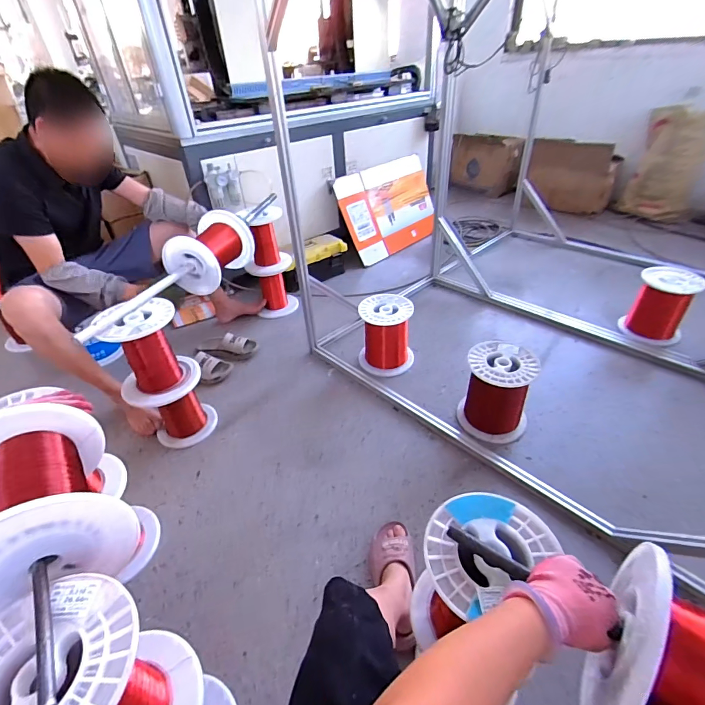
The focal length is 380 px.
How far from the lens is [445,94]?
59.06 inches

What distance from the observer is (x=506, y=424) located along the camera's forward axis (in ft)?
3.674

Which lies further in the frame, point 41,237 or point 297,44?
point 297,44

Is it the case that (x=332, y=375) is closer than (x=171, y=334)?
Yes

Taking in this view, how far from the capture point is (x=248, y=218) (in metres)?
1.513

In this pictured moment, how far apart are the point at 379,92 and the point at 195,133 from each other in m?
1.114

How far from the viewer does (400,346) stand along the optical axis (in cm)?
137.6

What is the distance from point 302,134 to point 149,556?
1.829m

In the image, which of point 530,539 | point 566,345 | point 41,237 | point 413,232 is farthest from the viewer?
point 413,232

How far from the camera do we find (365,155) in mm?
2069

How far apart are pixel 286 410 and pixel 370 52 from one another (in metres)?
2.023

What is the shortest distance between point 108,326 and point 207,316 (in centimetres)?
78.9

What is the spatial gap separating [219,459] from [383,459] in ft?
1.616

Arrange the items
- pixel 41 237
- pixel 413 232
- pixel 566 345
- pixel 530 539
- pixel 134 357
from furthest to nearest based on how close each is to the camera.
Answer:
pixel 413 232, pixel 566 345, pixel 41 237, pixel 134 357, pixel 530 539

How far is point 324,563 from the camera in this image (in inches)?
35.34

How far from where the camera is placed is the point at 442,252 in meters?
1.836

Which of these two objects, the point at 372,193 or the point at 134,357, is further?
the point at 372,193

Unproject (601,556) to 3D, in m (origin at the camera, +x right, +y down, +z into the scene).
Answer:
(0.572, 0.469, 0.878)

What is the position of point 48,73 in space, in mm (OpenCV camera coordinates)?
(-827, -758, 1041)

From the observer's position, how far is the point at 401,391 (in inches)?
52.12

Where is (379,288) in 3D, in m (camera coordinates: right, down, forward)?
(0.138, -0.325, 1.931)

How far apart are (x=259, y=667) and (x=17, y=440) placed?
0.611 meters

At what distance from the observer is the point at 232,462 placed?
3.754ft
